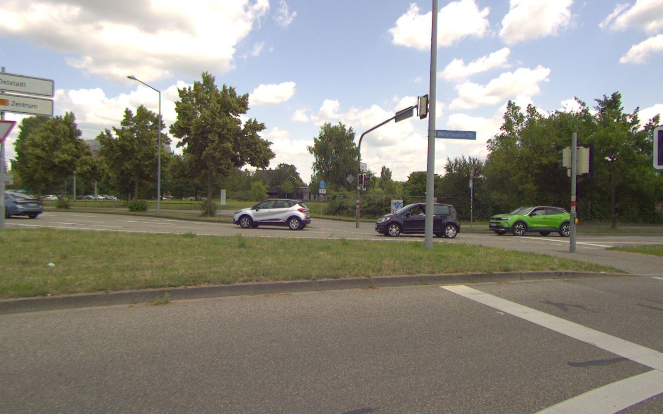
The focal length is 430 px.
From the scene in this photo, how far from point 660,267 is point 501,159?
2205 centimetres

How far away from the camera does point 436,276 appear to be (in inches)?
308

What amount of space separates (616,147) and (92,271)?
2848cm

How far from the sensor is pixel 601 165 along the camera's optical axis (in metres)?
27.5

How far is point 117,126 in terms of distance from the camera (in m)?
35.8

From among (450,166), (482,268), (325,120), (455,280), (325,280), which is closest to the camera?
(325,280)

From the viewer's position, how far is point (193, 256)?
7.59 m

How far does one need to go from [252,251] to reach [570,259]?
6674 mm

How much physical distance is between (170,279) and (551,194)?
1296 inches

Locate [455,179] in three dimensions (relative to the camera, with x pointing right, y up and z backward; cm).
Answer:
(926, 198, -3332)

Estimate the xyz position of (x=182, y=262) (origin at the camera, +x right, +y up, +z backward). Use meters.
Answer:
(-2.52, -0.90, -7.19)

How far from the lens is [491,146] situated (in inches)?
1270

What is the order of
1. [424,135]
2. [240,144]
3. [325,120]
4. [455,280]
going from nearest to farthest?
[455,280] → [424,135] → [240,144] → [325,120]

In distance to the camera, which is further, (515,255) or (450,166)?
(450,166)

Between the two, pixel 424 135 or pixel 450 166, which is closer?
pixel 424 135

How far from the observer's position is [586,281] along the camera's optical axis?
26.4 ft

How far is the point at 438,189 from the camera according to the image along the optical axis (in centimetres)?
3326

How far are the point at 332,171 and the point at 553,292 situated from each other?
2051 inches

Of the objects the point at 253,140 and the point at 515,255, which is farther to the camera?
the point at 253,140

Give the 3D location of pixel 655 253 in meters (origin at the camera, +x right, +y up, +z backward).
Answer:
(8.74, -1.21, -12.40)

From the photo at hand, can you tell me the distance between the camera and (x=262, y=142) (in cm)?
3153

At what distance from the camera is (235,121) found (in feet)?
102

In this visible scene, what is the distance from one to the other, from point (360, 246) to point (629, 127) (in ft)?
79.8
